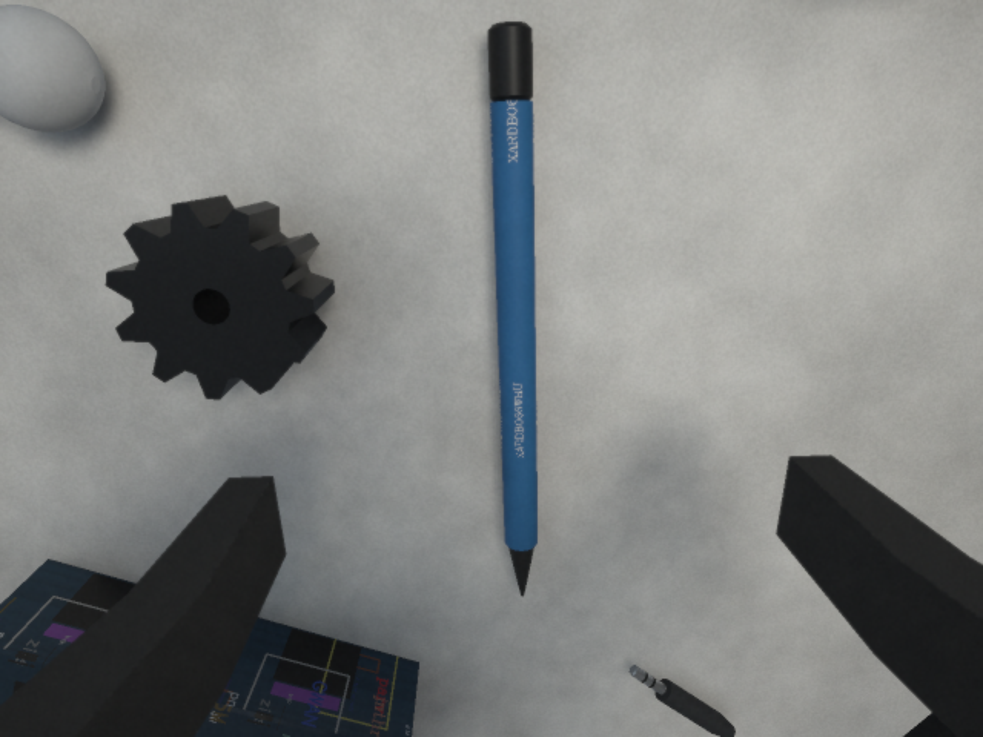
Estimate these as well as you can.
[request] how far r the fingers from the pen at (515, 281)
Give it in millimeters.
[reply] 55mm from the fingertips.
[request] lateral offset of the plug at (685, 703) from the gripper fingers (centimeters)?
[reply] Approximately 5.6cm to the right.
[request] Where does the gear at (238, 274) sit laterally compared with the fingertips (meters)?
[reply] Roughly 0.060m to the left.
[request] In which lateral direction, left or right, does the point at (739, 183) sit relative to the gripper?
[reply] For the point at (739, 183), it's right.
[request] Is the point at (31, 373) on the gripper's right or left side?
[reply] Left, no doubt.
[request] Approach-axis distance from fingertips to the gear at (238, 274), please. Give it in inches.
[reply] The gear at (238, 274): 1.3in.
